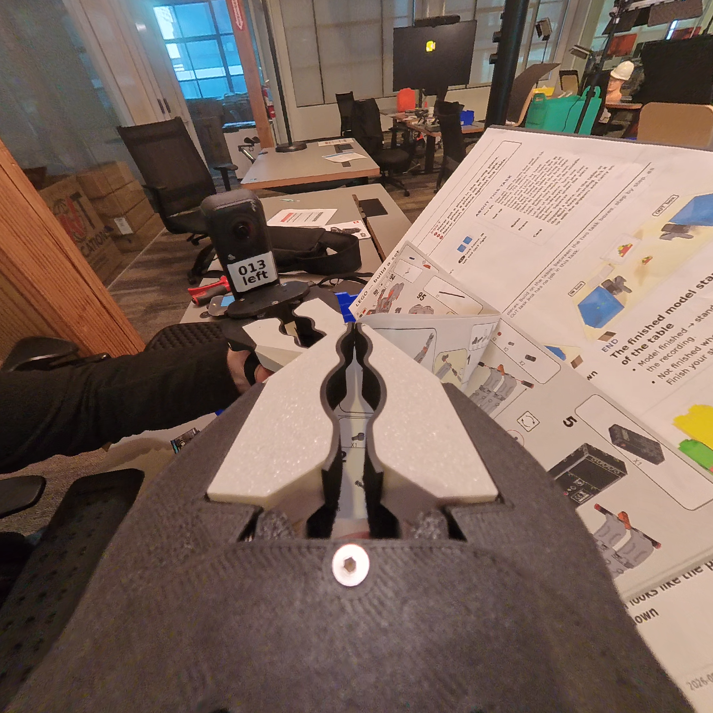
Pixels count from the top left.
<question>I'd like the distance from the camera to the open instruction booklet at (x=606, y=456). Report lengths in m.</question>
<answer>Around 0.194 m.</answer>
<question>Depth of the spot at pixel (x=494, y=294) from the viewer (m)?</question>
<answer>0.291 m.</answer>
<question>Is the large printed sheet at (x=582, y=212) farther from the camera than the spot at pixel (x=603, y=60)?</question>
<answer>No.</answer>
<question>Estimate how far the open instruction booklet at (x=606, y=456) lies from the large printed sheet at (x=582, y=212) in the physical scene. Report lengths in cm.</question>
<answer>Straight line: 19.5 cm.</answer>
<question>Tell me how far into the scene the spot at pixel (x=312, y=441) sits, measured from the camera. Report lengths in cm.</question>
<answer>The spot at pixel (x=312, y=441) sits about 7.5 cm away.</answer>
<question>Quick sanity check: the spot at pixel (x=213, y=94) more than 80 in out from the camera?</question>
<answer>Yes.</answer>
